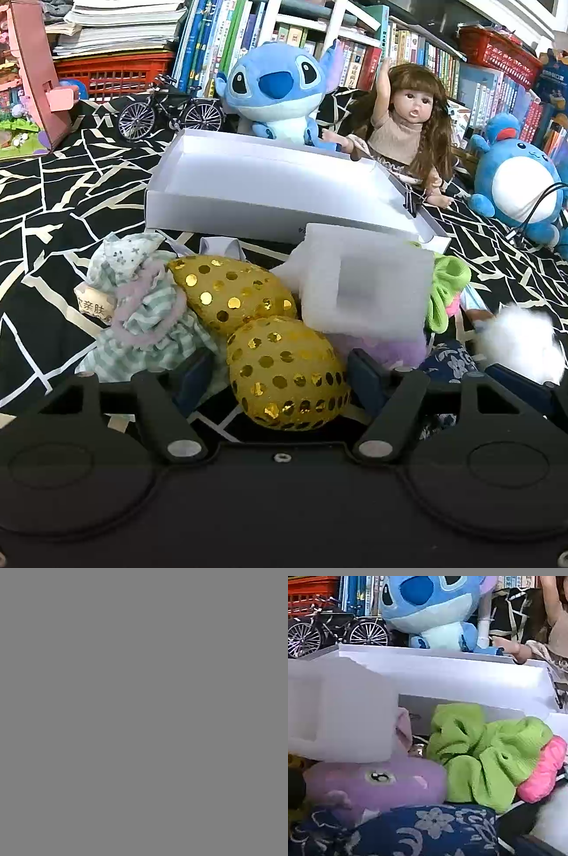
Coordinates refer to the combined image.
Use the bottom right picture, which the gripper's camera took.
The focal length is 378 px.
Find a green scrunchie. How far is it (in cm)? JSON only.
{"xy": [484, 751], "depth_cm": 22.3}
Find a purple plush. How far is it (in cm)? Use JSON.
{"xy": [377, 781], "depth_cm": 17.8}
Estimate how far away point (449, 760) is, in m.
0.23
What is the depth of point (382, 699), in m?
0.18
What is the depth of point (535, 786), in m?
0.22
